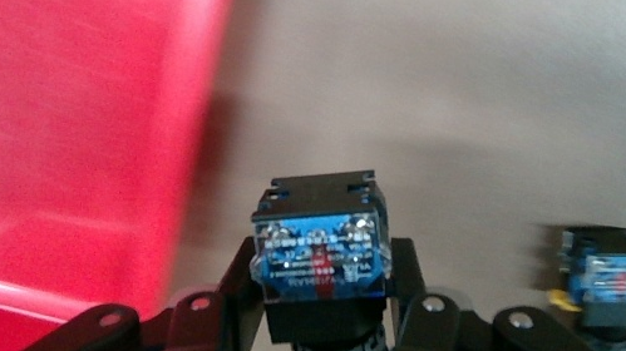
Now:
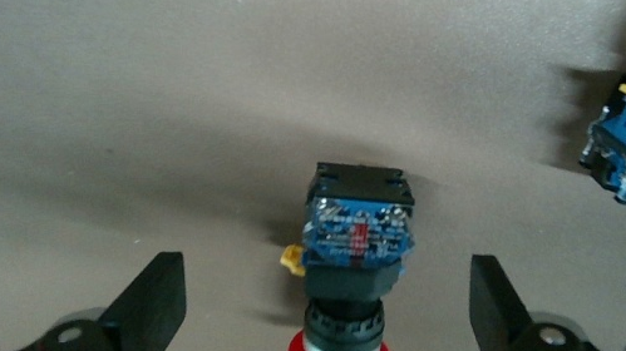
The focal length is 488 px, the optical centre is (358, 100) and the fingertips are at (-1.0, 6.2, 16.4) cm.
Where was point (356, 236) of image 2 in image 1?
[622, 281]
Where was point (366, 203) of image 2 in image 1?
out of view
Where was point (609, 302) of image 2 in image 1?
out of view
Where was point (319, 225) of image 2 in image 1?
[594, 275]
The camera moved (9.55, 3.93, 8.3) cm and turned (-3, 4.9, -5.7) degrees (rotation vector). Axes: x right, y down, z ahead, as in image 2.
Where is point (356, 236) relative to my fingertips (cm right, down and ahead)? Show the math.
Match in image 1: (622, 281)
Lens distortion: small
Corrected for the turn = (622, 281) rotated by (3, -4.9, 5.7) degrees = (550, 268)
Parallax in x = 550 − 356 = 194 px
Pixels from centre = 550 − 358 = 192 px
Depth = (focal length × move right − pixels from centre × move ahead) / parallax = (488 × 9.55 − 192 × 8.3) / 194 = (4660.4 − 1593.6) / 194 = 3066.8 / 194 = 15.8 cm
Right of the camera = (x − centre x) × depth / focal length = (356 − 358) × 15.8 / 488 = -0.1 cm
Down from the camera = (y − centre y) × depth / focal length = (236 − 100) × 15.8 / 488 = 4.4 cm
Offset = (right, down, depth) − fingertips = (-0.1, 4.4, 15.8) − (-1.0, 6.2, 16.4) = (0.9, -1.8, -0.6) cm
Between the fingers? no
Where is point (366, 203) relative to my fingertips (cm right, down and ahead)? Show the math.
Match in image 1: out of view, so can't triangulate
Depth ≈ 15.5 cm
Right of the camera = (x − centre x) × depth / focal length = (366 − 358) × 15.5 / 488 = 0.3 cm
Down from the camera = (y − centre y) × depth / focal length = (203 − 100) × 15.5 / 488 = 3.3 cm
Offset = (right, down, depth) − fingertips = (0.3, 3.3, 15.5) − (-1.0, 6.2, 16.4) = (1.3, -2.9, -0.9) cm
Between the fingers? no
